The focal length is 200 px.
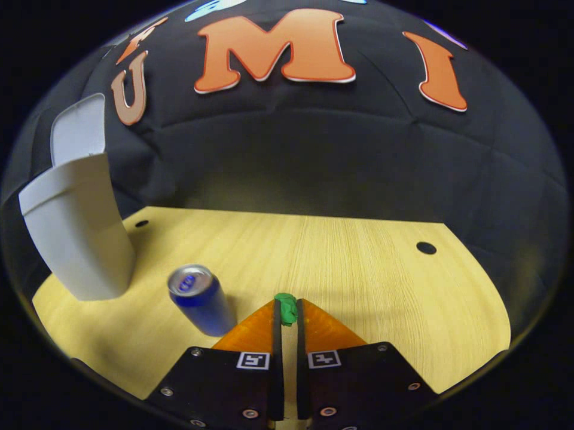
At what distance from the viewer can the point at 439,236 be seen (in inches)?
15.80

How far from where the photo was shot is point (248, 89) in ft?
1.090

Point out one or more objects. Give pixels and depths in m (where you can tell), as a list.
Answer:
- small green crumpled paper (287, 307): 0.129 m
- blue pop can (200, 300): 0.148 m
- wooden desktop (353, 269): 0.320 m
- white garbage bin (81, 239)

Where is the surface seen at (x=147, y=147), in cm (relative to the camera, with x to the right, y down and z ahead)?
(-42.2, -23.9, 43.6)

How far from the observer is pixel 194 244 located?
15.13 inches

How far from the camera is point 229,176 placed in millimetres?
474

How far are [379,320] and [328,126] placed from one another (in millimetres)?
419

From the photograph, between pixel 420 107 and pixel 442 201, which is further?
pixel 442 201

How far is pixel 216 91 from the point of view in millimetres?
335

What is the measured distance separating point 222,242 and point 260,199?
0.172 meters

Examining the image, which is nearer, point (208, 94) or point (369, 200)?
point (208, 94)

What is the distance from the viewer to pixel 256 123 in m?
0.383

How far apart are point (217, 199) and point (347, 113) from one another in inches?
16.76

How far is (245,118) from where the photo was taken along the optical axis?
0.376 meters

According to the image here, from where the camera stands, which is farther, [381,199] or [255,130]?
[381,199]

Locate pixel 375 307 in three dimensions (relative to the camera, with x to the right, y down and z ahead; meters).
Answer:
(0.135, 0.157, 0.233)

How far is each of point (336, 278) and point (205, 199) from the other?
437mm

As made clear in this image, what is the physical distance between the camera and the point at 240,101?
0.351m
